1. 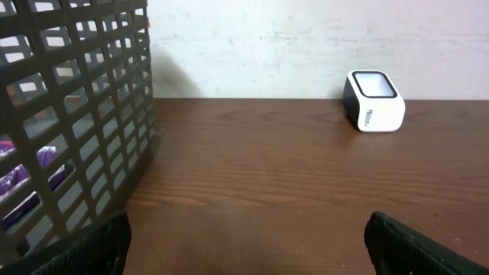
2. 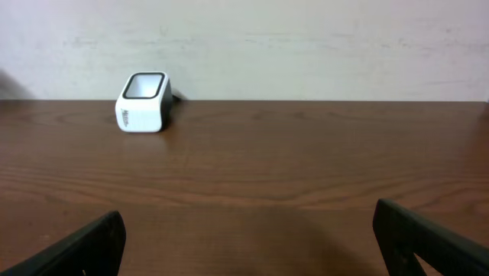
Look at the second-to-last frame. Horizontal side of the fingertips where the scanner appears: right
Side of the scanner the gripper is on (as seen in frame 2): right
